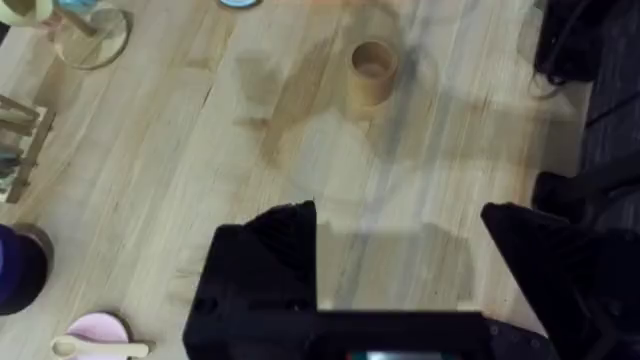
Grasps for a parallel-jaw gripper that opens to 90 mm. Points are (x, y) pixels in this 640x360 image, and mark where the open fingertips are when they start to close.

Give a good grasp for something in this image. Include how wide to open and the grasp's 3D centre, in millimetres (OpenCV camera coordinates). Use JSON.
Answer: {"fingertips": [[338, 69], [404, 76]], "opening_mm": 76, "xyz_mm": [62, -128, 423]}

